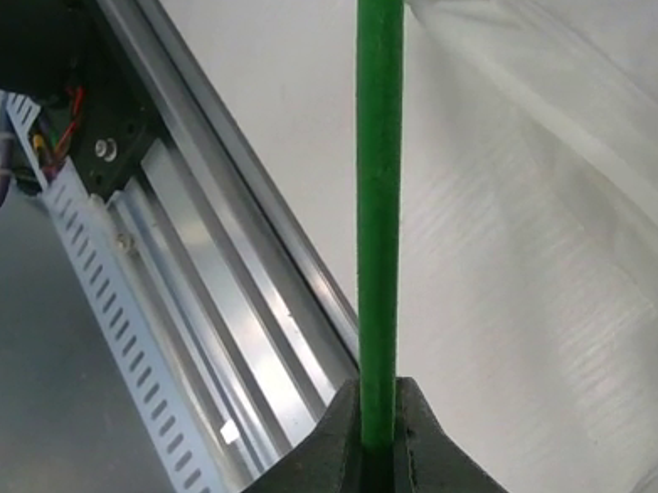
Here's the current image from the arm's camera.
Find the distance between the point at (500,352) and the camera. [cm]
Answer:
About 24.1 cm.
Please tell me the depth of the point at (583,169) as seen from the camera. [cm]
Answer:
About 22.4 cm.
Say whether the point at (384,172) sits closer to the lens than the point at (541,115) does.
Answer:
Yes.
farther from camera: the point at (537,323) than the point at (153,113)?
Answer:
No.
what depth is the point at (185,34) at
[cm]
Answer:
About 37.4 cm.
Let me check the distance from the point at (537,323) to the point at (384,172). [cm]
Answer:
About 16.1 cm.
What's the distance between the point at (500,352) and the point at (153,113)? [cm]
Answer:
About 24.0 cm.
